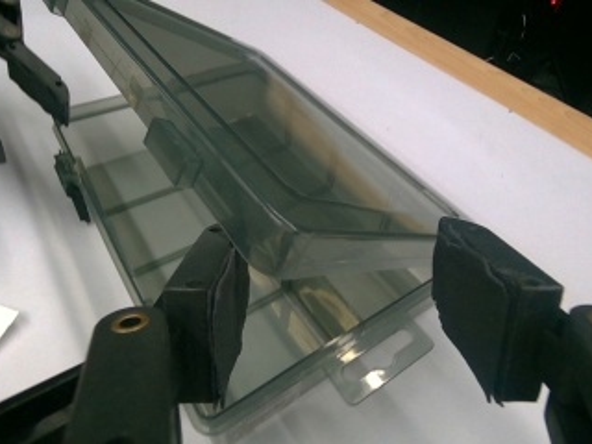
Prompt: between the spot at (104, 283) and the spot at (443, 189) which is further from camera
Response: the spot at (443, 189)

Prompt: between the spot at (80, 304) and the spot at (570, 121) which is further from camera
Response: the spot at (570, 121)

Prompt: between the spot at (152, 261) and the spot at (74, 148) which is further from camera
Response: the spot at (74, 148)

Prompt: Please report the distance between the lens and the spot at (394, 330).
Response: 15.3 centimeters

